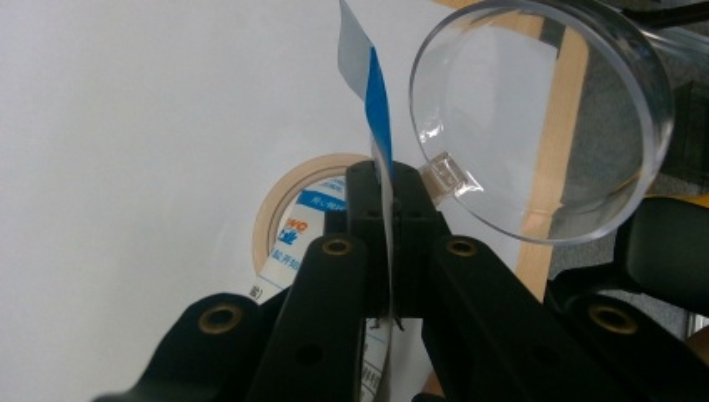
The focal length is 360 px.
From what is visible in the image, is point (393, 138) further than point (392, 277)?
Yes

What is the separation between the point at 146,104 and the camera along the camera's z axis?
248 mm

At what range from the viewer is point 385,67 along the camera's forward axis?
0.278 m

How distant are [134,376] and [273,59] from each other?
22.7 cm

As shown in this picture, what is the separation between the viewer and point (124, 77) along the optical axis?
249mm

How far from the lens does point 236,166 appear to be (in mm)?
248

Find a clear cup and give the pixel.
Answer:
[542,118]

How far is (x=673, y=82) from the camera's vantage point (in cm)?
113.8

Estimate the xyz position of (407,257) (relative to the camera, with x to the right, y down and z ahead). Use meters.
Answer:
(0.013, 0.013, 0.087)

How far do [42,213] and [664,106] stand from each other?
0.307 m

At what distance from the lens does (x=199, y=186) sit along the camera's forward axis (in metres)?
0.243

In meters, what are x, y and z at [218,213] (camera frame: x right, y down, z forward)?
(-0.091, 0.008, 0.241)

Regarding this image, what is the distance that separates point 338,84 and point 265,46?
6.1 cm

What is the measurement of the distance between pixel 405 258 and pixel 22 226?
0.853ft

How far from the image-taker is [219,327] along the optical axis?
60 mm

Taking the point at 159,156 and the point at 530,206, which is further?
the point at 159,156

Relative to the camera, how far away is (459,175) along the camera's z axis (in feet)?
0.490

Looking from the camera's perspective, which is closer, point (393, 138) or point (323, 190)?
point (323, 190)
